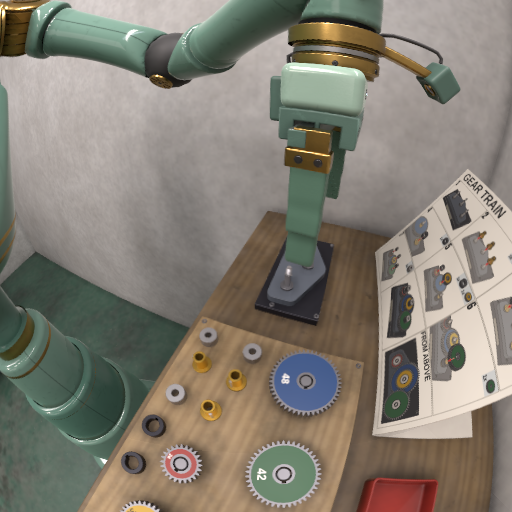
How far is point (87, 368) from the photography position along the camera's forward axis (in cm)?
47.3

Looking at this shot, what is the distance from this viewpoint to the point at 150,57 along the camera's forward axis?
9.90 inches

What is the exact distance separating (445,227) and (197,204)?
2.327 ft

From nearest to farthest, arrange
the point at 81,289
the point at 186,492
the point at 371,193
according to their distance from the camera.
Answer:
the point at 186,492 → the point at 371,193 → the point at 81,289

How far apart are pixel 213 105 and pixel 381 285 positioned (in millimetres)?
600

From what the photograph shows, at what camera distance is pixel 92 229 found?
46.06 inches

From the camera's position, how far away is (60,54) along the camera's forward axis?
21.4cm

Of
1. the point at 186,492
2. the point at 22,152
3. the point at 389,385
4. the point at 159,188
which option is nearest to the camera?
the point at 186,492

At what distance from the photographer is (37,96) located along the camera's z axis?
0.72 metres

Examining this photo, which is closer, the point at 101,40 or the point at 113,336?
the point at 101,40

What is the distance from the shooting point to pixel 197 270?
102.6cm

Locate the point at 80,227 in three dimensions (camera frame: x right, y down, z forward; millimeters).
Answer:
(-1027, -167, 1215)

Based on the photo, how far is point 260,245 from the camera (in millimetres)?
591

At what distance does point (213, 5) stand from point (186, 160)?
0.47 m

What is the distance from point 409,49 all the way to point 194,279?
109.5cm

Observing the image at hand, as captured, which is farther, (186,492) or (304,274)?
(304,274)

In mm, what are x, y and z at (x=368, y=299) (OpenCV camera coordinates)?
(223, 86, 459)

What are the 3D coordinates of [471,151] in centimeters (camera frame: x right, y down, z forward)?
(51.1, -24.8, 40.3)

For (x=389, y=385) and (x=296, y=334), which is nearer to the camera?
(x=389, y=385)

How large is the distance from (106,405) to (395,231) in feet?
2.96

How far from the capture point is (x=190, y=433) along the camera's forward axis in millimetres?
264

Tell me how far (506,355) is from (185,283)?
1.13 meters

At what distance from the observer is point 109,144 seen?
0.77 meters
